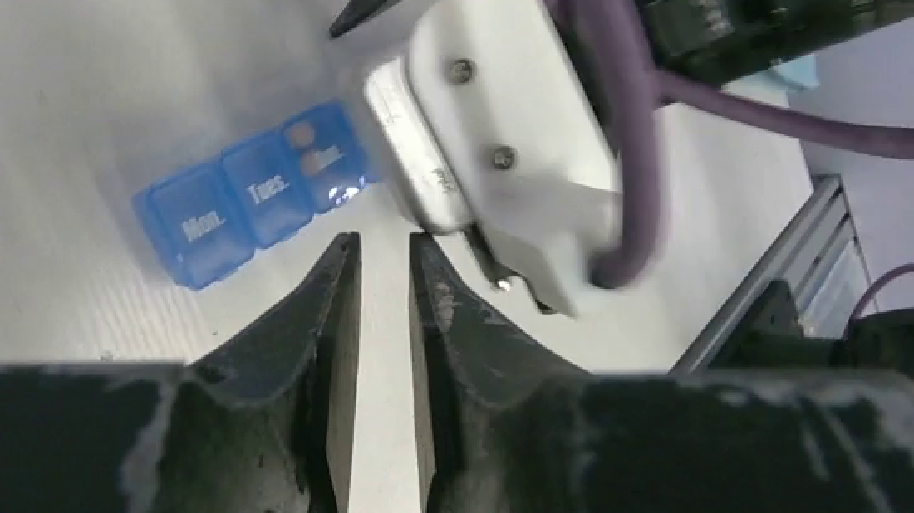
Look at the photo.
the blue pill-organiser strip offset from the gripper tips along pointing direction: 5.3 cm
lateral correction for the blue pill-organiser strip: left
